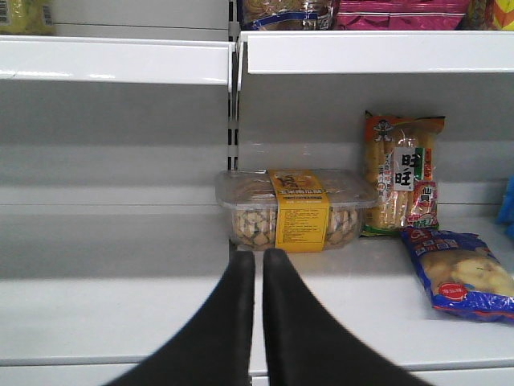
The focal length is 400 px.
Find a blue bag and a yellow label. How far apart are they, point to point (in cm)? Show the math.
Blue bag: pixel (458, 274), depth ≈ 49.0 cm
Yellow label: pixel (293, 209), depth ≈ 55.2 cm
Gap across the image ≈ 20.8 cm
Depth gap = 55.2 - 49.0 = 6.2 cm
Distance = √(gap across the image² + depth gap²) = √(20.8² + 6.2²) = 21.7 cm
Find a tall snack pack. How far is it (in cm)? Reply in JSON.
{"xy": [402, 173], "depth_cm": 64.4}
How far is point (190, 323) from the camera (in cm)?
7.9
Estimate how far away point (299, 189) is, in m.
0.59
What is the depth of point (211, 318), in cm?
8.0
